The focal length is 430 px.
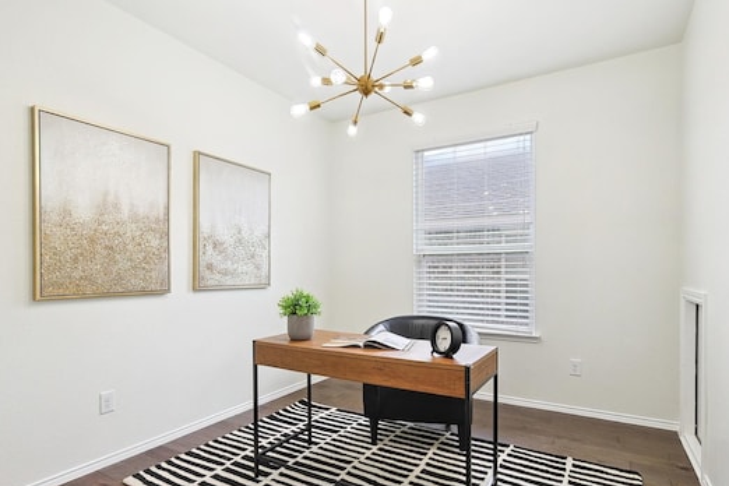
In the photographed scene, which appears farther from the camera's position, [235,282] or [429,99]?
[429,99]

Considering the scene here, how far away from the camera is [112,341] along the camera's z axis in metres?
2.61

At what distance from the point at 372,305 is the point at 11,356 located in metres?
2.89

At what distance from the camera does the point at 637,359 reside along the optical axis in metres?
3.12

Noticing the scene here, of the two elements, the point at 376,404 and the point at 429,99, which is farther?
the point at 429,99

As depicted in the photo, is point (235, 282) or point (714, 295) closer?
point (714, 295)

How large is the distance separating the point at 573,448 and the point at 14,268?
11.2 ft

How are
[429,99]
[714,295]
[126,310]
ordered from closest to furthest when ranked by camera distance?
1. [714,295]
2. [126,310]
3. [429,99]

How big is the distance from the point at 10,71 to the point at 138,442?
2.23m

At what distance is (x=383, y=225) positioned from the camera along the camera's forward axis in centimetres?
434

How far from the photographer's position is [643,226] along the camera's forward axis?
316 cm

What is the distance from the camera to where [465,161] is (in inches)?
155

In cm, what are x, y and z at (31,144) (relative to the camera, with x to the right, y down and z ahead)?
(-174, -51, 227)

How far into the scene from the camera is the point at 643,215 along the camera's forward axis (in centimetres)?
316

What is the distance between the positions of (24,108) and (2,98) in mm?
96

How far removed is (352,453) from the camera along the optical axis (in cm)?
264

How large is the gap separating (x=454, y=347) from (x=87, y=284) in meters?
2.09

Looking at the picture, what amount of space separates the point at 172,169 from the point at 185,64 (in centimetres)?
79

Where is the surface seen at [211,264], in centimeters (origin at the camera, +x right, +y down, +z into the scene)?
(-117, 17, 327)

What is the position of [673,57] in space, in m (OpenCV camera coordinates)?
(2.23, -1.32, 3.12)

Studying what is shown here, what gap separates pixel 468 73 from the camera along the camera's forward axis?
3575mm

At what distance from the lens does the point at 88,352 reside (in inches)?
97.5

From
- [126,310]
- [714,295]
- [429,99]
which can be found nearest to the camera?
[714,295]
